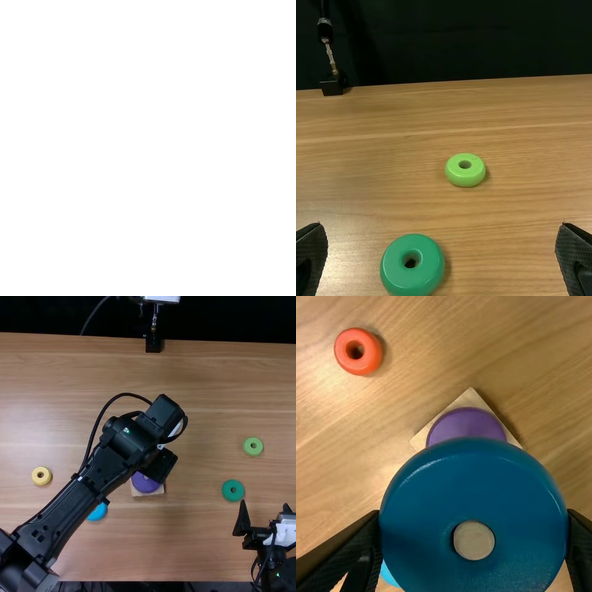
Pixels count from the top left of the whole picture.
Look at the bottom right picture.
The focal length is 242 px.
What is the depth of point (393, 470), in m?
0.266
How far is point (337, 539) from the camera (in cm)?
6.7
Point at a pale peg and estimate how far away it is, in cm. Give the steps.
Position in the image: (474, 540)
Opposite edges: (453, 540), (494, 540)
Size in the image = 494 − 453 = 41 px
Actual size ≈ 1.4 cm
Distance from the camera = focal length × actual size / size in the image = 242 × 1.4 / 41 = 8.3 cm
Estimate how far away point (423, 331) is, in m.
0.242
